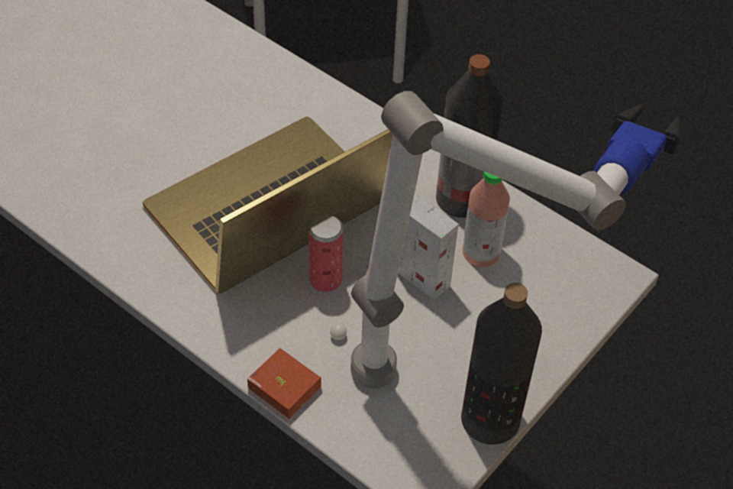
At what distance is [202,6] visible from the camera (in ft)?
7.774

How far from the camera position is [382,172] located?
6.454 feet

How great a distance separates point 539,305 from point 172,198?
0.631 m

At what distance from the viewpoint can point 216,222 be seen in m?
2.012

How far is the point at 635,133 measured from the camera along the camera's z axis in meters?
1.713

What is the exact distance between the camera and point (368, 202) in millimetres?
2028

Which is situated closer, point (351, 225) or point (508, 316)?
point (508, 316)

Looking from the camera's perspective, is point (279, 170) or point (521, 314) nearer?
point (521, 314)

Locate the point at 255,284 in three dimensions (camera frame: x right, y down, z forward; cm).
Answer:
(-17.7, 6.4, 195.0)

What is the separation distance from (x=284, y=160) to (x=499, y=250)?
40.9 centimetres

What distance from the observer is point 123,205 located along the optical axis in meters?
2.046

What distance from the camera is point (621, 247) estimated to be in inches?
121.41

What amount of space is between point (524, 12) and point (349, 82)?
1.987 feet

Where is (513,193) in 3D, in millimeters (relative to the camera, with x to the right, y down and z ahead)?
(250, -86, 2086)

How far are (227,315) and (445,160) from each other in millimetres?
428

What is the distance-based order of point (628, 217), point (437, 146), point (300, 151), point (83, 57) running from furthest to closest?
point (628, 217)
point (83, 57)
point (300, 151)
point (437, 146)

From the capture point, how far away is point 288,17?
3.600 metres
